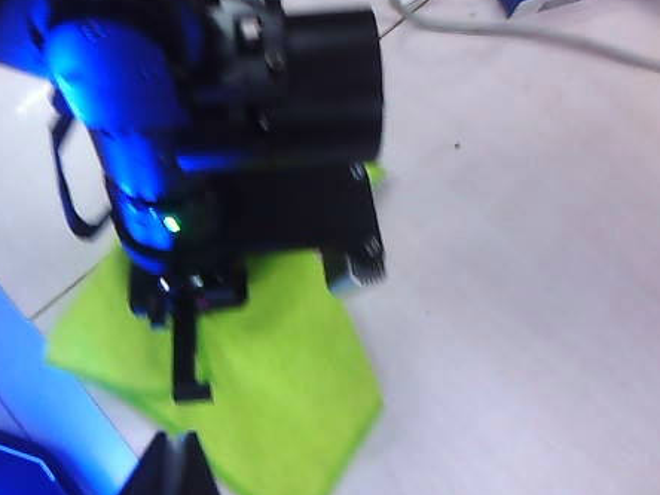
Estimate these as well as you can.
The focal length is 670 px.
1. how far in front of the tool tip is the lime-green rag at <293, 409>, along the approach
Ignoring sideways offset, the lime-green rag at <293, 409> is ahead of the fingertips along the gripper's axis by 0.192 m.
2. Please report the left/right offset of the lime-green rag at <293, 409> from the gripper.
Measured sideways from the fingers, the position of the lime-green rag at <293, 409> is 0.036 m right.
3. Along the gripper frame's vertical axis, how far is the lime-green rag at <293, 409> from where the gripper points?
In the tool frame, the vertical correction needed to align with the lime-green rag at <293, 409> is 0.225 m down.
